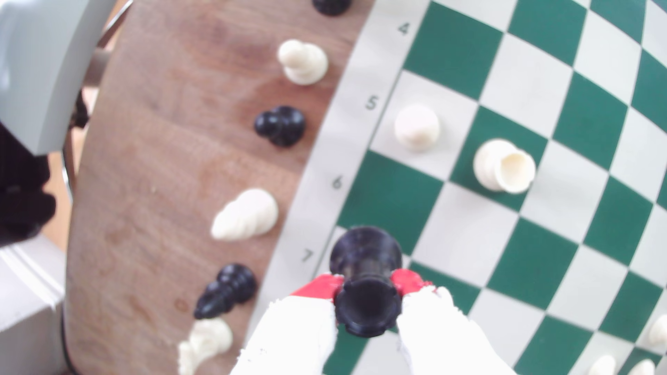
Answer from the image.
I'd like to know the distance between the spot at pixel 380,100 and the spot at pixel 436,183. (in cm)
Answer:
Roughly 4.3 cm in a straight line.
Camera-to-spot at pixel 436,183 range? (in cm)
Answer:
Around 18.1 cm.
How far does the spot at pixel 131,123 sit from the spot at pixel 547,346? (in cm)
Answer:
Straight line: 24.5 cm.
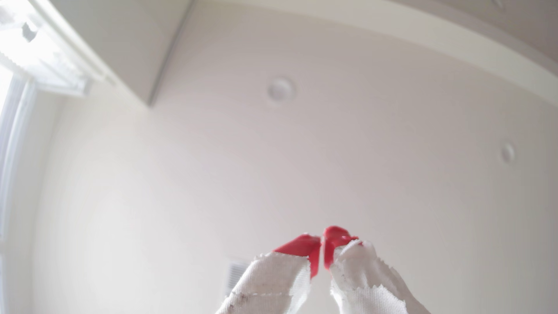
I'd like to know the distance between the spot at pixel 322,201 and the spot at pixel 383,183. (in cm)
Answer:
Roughly 16.4 cm in a straight line.
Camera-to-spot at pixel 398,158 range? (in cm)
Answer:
Around 89.6 cm.
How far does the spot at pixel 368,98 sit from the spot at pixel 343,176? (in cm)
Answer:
Straight line: 21.7 cm.
